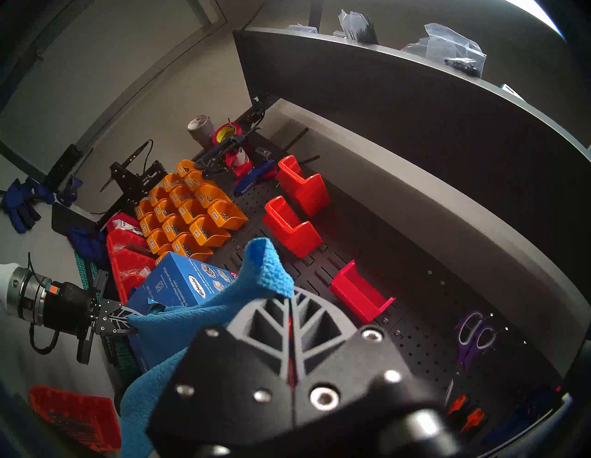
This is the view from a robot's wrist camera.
pixel (89, 175) range from camera: 163.8 cm
distance from pixel (266, 137) to pixel (363, 85): 58.9 cm
shallower of pixel (195, 272) and pixel (352, 147): pixel (195, 272)
lens-to-pixel (297, 264) distance: 59.9 cm
direct distance pixel (195, 272)–pixel (297, 264): 26.3 cm
depth to pixel (363, 85): 51.3 cm
